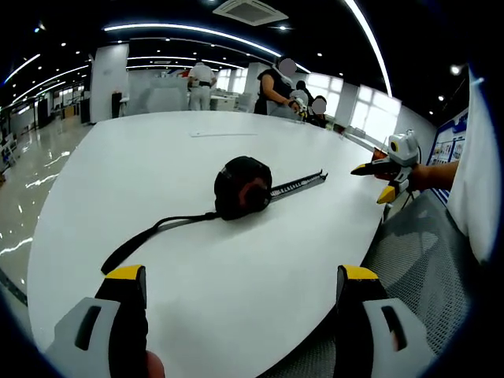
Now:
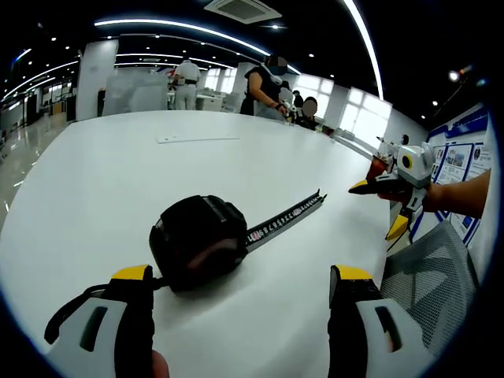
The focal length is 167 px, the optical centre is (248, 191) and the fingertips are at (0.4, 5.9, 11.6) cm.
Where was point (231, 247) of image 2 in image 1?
[263, 187]
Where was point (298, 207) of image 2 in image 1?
[305, 180]
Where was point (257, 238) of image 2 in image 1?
[276, 194]
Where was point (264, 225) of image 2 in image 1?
[281, 187]
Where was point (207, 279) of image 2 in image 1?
[245, 212]
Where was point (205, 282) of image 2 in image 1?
[244, 215]
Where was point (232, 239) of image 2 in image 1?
[264, 180]
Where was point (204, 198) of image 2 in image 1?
[248, 157]
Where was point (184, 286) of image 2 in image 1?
[231, 215]
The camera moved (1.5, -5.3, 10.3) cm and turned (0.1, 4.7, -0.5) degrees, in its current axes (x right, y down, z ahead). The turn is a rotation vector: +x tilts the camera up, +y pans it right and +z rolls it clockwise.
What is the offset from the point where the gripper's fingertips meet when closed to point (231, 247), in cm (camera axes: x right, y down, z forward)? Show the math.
In image 1: (263, 187)
Lens distortion: small
Without the rotation = (263, 187) rotated by (-0.1, -4.7, 0.5) degrees = (249, 187)
Disparity in y = 187 − 247 = -60 px
Pixels from centre = 187 − 191 = -4 px
Depth = (focal length × move down − pixels from centre × move ahead) ÷ disparity = (167 × (-5.3) − (-4) × 10.3) ÷ (-60) = (-885.1 − (-41.2)) ÷ (-60) = -843.9 ÷ (-60) = 14.1 cm
Right of the camera ≈ -1.6 cm
Down from the camera ≈ 5.0 cm
Offset = (right, down, depth) − fingertips = (-1.6, 5.0, 14.1) − (0.4, 5.9, 11.6) = (-2.0, -0.9, 2.5) cm
Between the fingers? no
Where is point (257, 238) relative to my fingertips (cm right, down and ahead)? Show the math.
In image 1: (276, 194)
Lens distortion: small
Without the rotation = (276, 194) rotated by (-0.1, -4.7, 0.5) degrees = (262, 194)
Disparity in y = 194 − 238 = -44 px
Pixels from centre = 194 − 191 = 3 px
Depth = (focal length × move down − pixels from centre × move ahead) ÷ disparity = (167 × (-5.3) − 3 × 10.3) ÷ (-44) = (-885.1 − 30.9) ÷ (-44) = -916 ÷ (-44) = 20.8 cm
Right of the camera = (x − centre x) × depth ÷ focal length = (257 − 248) × 20.8 ÷ 167 = 1.1 cm
Down from the camera = (y − centre y) × depth ÷ focal length = (238 − 191) × 20.8 ÷ 167 = 5.9 cm
Offset = (right, down, depth) − fingertips = (1.1, 5.9, 20.8) − (0.4, 5.9, 11.6) = (0.7, 0.0, 9.2) cm
Between the fingers? no
